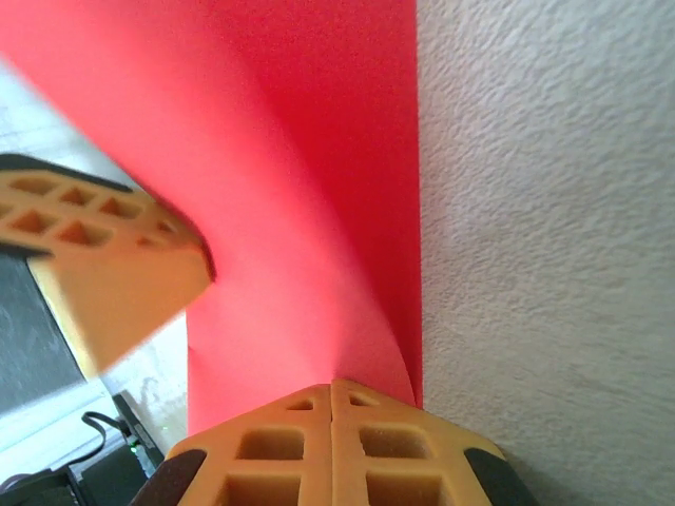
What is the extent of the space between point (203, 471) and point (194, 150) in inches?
2.57

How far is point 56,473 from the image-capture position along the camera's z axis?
1.360 ft

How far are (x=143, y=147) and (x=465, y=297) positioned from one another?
0.323 feet

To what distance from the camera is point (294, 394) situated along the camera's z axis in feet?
0.271

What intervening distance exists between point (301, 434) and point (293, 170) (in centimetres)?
4.6

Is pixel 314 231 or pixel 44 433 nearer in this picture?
pixel 314 231

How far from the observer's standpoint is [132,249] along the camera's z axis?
0.103 m

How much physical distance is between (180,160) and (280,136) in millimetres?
43

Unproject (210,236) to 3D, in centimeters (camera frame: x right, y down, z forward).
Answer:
(-3.3, -0.4, 10.9)

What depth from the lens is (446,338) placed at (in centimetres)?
6.2

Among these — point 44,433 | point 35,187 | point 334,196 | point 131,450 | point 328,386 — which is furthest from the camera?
point 44,433

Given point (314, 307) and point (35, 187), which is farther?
point (35, 187)

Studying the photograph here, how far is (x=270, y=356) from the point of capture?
11.3cm

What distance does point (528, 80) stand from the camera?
40 millimetres

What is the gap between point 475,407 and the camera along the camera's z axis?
0.207ft

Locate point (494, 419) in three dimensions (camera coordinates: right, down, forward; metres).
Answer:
(0.024, 0.025, 0.061)

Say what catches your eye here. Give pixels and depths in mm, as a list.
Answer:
- curved paper (306, 211): 72 mm

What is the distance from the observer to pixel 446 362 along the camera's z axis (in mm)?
64
